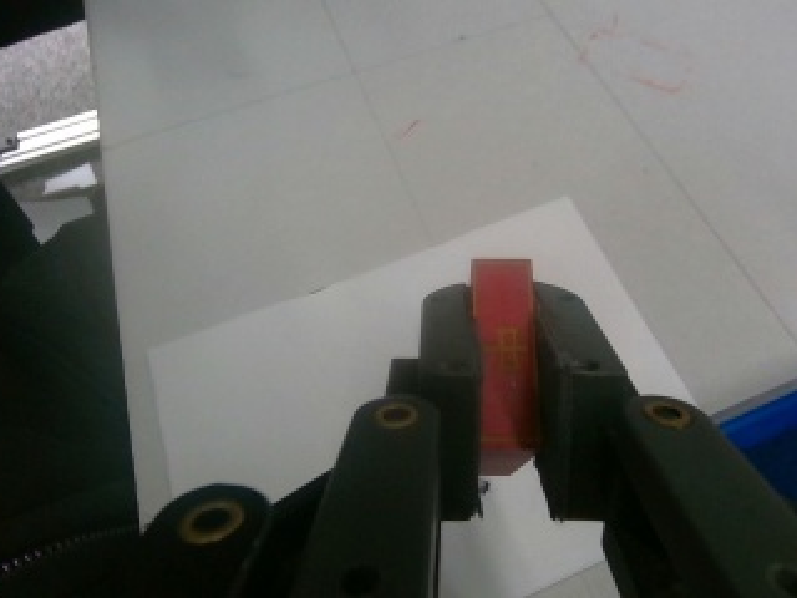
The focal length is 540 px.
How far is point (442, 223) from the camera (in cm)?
19.1
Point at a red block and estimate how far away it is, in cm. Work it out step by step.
Location: (504, 292)
Edge pixels: (501, 261), (512, 472)
Apparent span = sqrt((512 - 501)^2 + (472 - 261)^2) = 211 px
True span: about 3.8 cm
Distance = focal length * true span / apparent span = 540 * 3.8 / 211 = 9.7 cm
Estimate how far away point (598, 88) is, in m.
0.22
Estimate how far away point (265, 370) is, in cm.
16.7
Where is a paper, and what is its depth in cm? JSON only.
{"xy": [265, 379], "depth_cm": 16.6}
